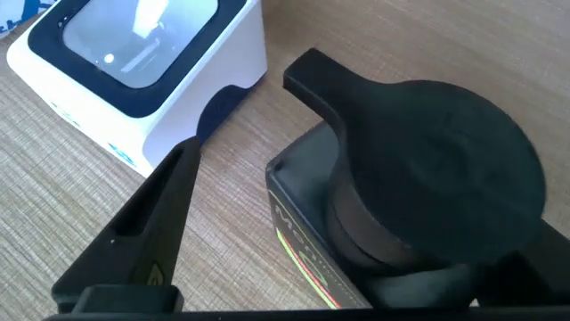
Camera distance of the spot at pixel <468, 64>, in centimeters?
20.7cm or so.
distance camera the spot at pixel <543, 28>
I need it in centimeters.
It's 22.1cm away.
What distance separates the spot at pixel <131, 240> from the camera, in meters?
It's 0.073m away.
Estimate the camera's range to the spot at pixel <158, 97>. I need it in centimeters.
The depth is 12.6cm.
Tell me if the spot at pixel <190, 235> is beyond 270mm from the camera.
no
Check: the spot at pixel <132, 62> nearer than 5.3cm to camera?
no
